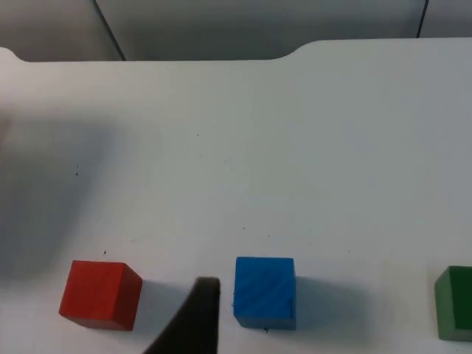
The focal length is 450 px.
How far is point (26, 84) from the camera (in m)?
0.610
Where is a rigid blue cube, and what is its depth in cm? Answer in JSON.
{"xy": [264, 304], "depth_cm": 36.4}
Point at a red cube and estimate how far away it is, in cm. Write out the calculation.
Location: (100, 298)
Edges: (66, 287), (138, 301)
Apparent span = √((138 − 66)² + (301 − 287)²) = 73 px
Actual span ≈ 6.7 cm
Distance = focal length × actual span ÷ apparent span = 450 × 6.7 ÷ 73 = 41.3 cm
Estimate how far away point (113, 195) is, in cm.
50.0
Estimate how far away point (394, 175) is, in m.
0.461
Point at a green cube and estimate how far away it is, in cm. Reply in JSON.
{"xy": [453, 287], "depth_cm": 35.1}
